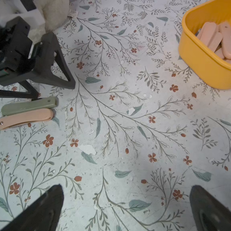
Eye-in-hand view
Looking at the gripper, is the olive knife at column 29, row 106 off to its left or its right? left
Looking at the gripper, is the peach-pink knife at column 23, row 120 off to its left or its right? left
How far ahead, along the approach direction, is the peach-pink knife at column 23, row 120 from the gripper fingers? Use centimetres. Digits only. 14.9
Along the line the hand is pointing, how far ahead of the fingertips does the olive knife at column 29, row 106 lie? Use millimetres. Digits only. 169
